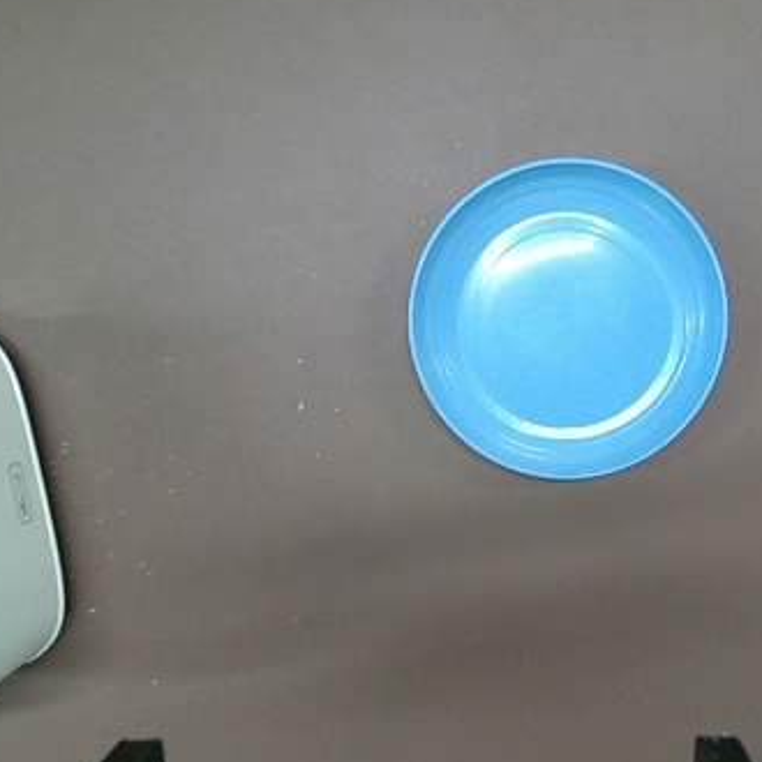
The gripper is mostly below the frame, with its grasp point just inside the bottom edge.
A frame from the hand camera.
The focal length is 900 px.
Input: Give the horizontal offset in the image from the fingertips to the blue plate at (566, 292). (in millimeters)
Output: Roughly 58 mm right for the blue plate at (566, 292).
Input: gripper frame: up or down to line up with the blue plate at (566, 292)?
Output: In the gripper frame, pointing straight at the blue plate at (566, 292) requires the gripper to move up.
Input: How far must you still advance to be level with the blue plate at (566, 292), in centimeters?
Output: 41.5 cm more.
